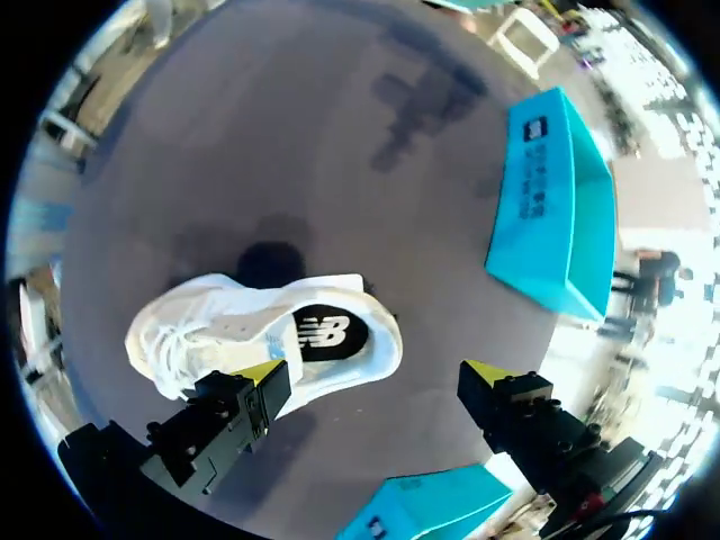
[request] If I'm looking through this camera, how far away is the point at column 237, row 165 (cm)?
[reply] 20.7 centimeters
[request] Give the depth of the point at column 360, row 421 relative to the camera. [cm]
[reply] 28.6 centimeters
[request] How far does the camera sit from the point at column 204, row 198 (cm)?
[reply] 19.6 centimeters
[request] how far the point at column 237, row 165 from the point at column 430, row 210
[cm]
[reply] 24.0 centimeters
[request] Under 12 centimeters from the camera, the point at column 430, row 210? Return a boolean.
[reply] false
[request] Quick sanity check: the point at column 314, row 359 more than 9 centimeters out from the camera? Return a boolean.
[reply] true
